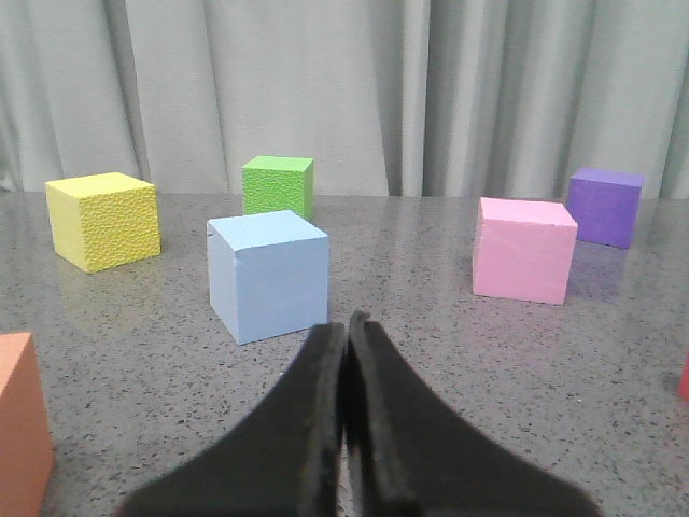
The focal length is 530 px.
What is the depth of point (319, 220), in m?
0.549
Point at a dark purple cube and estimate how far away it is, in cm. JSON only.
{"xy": [604, 206], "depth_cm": 49.5}
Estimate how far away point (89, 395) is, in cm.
26.3
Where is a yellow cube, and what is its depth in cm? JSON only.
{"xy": [104, 220], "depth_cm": 40.1}
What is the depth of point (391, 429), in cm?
7.4
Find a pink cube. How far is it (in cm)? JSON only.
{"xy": [523, 250], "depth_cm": 36.9}
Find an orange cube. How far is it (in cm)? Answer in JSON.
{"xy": [22, 425], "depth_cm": 18.4}
